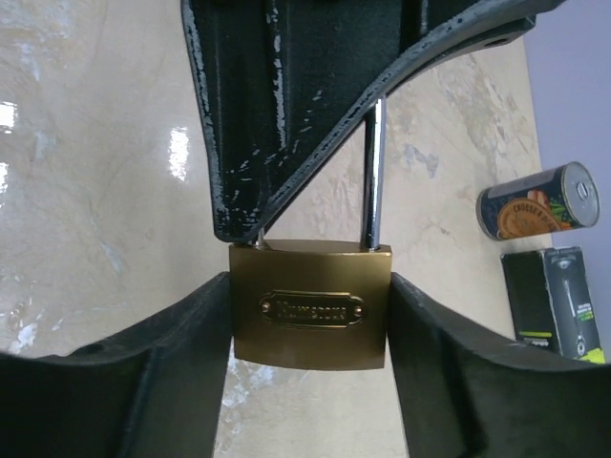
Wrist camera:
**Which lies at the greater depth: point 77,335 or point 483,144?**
point 483,144

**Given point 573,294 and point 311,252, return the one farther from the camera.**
point 573,294

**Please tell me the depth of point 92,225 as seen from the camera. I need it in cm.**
26.7

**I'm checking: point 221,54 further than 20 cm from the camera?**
no

